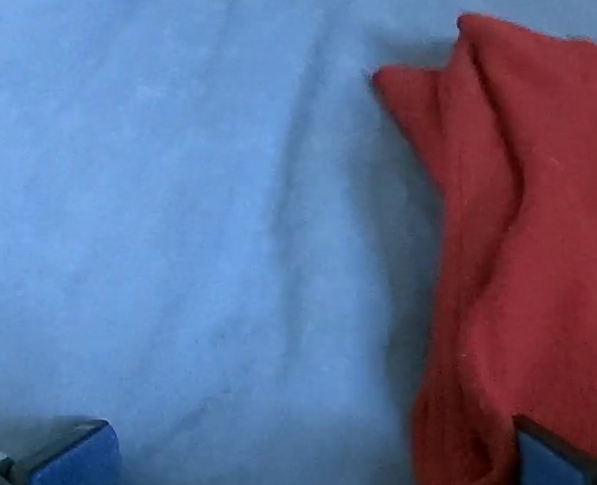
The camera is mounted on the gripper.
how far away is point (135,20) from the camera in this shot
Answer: 0.297 meters
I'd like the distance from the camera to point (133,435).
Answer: 0.126 meters
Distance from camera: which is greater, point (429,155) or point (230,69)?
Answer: Point (230,69)
